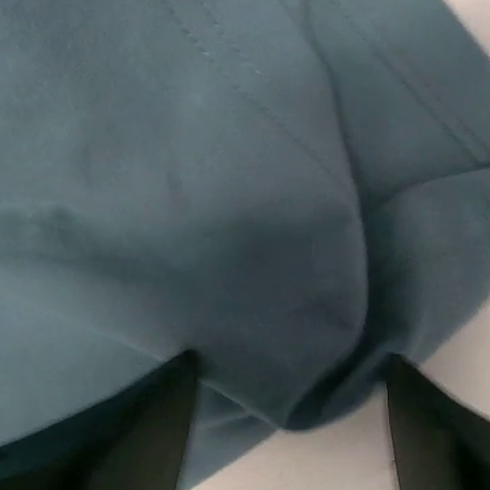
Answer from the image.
* **side shift to align with the teal cloth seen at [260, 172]:** left 0.009 meters
* **estimated depth of the teal cloth:** 0.147 meters
